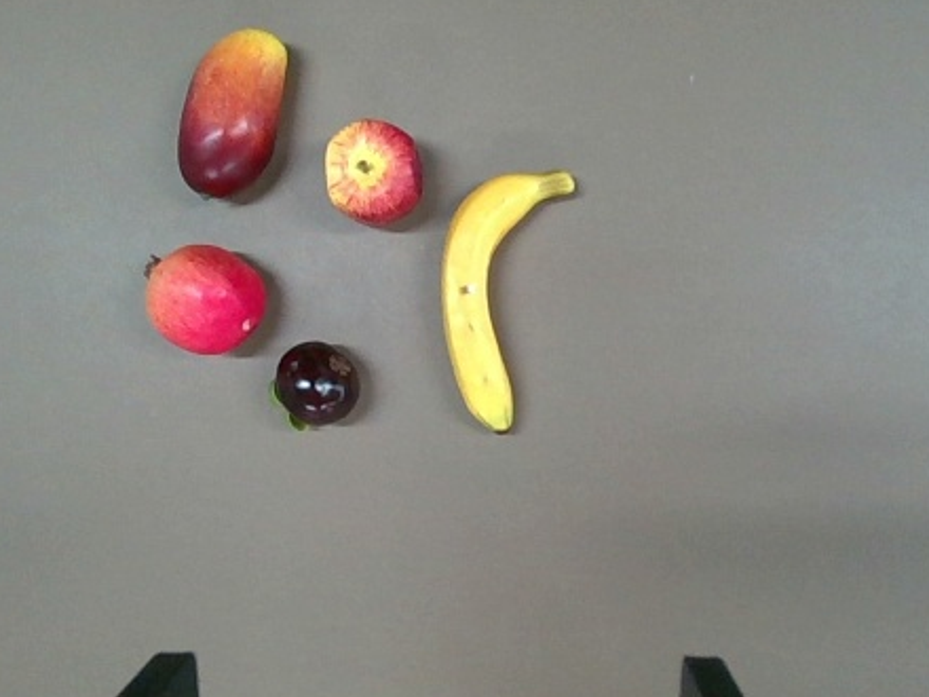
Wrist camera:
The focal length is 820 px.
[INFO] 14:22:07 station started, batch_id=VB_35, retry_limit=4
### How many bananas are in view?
One

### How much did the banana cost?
The photo can't tell us its price.

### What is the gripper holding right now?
Nothing

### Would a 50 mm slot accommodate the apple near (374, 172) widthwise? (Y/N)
N.

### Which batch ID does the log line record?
VB_35

